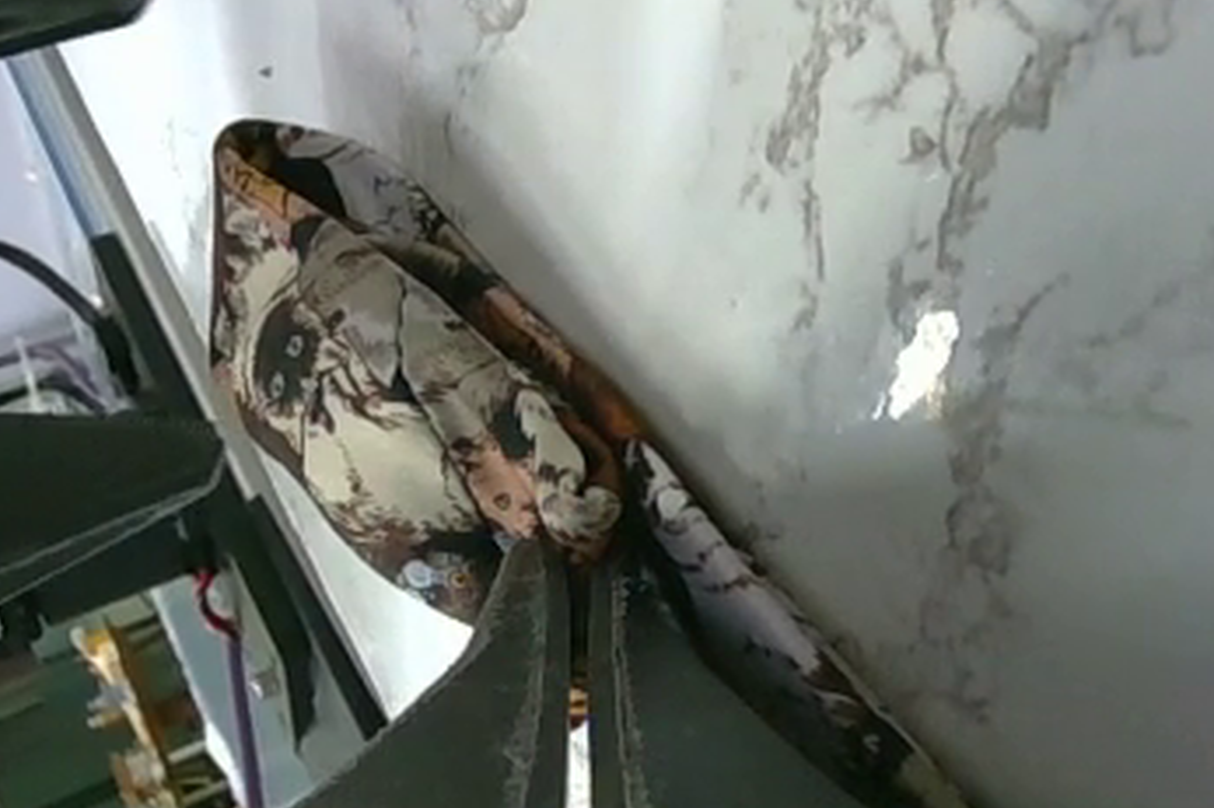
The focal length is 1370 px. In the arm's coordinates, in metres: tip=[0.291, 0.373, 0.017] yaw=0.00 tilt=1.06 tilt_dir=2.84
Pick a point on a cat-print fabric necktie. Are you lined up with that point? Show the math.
Cat-print fabric necktie: at (439, 421)
Going straight down, the gripper lands at: (653, 545)
Error right in the picture ≈ -0.014 m
Error up in the picture ≈ 0.016 m
Picture right, in the arm's axes = (cos(yaw), sin(yaw)) = (cos(0.00), sin(0.00)) = (1.000, 0.000)
Picture up, in the arm's axes = (-sin(yaw), cos(yaw)) = (0.000, 1.000)
Move = error right × picture right + error up × picture up = -0.014 × (1.000, 0.000) + 0.016 × (0.000, 1.000) = (-0.014, 0.016) m
Target = tip + move = (0.291, 0.373) + (-0.014, 0.016) = (0.277, 0.389) m
Length of the move = √((-0.014)² + 0.016²) = 0.021 m
Lined up (within 0.02 m)? 0.021 ≥ 0.02, so no
